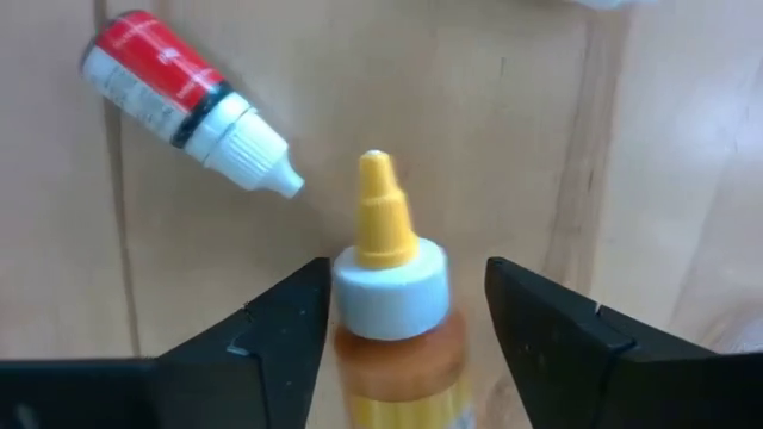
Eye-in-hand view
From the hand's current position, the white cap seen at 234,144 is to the left.
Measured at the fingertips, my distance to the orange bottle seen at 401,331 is 24mm.
